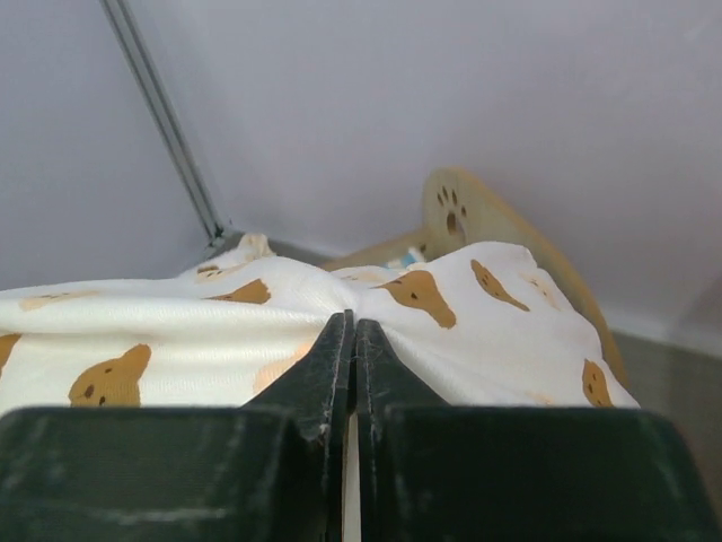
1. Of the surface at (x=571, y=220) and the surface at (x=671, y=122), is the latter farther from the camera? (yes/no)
no
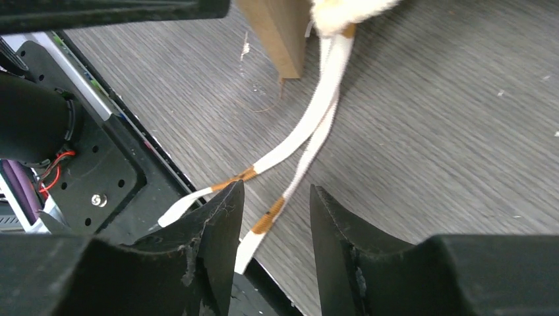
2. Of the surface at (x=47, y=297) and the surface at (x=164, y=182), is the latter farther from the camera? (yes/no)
yes
